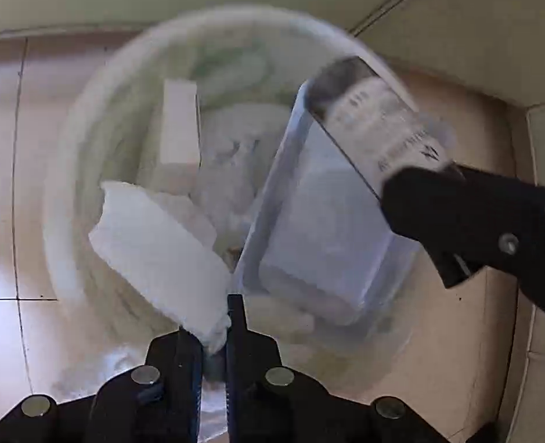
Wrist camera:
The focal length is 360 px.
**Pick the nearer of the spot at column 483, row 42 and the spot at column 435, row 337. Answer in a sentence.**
Pretty sure it's the spot at column 483, row 42.

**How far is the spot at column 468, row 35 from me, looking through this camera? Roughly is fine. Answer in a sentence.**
Its depth is about 279mm.

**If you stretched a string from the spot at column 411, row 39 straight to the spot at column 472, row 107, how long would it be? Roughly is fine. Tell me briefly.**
Somewhere around 199mm.

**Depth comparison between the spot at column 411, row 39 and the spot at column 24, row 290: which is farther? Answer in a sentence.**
The spot at column 411, row 39, it's more distant.

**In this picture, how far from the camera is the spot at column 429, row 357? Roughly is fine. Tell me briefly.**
Looks like 377mm.

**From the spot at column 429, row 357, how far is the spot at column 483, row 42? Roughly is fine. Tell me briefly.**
approx 350mm

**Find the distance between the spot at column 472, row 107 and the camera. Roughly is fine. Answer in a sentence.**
The depth is 428mm.

